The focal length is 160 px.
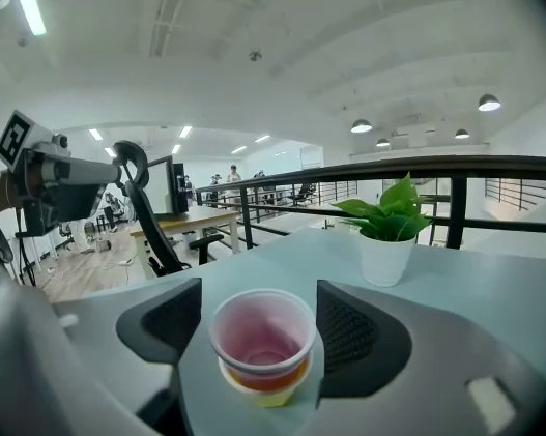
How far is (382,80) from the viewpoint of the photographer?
8.891 feet

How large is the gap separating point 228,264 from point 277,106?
4354 millimetres

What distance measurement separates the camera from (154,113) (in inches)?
74.62

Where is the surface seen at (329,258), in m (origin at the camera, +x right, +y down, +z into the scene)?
(0.157, 0.112, 0.420)

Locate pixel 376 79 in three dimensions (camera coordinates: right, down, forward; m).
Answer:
(2.726, -3.414, 2.740)

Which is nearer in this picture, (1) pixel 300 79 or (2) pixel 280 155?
(1) pixel 300 79

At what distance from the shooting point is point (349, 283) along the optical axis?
304 mm

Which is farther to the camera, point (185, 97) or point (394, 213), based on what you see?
point (185, 97)

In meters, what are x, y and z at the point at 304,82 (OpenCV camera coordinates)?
(0.871, -3.444, 3.189)

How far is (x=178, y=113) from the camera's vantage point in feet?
7.21

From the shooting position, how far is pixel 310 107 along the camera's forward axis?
4140mm

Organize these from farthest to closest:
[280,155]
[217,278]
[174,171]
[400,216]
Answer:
[280,155] → [174,171] → [217,278] → [400,216]

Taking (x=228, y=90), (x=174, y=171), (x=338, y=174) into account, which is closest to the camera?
(x=338, y=174)

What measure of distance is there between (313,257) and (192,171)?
687.3 centimetres

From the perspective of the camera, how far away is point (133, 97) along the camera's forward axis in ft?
5.02

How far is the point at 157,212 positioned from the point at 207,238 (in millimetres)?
487

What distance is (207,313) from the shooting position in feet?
0.81

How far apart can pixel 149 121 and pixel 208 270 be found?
2978 millimetres

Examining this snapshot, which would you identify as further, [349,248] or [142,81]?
[142,81]

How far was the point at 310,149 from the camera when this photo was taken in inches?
224.13

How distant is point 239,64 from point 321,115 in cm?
319.7

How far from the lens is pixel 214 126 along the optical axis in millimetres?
2794

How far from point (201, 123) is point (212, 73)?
109.5cm
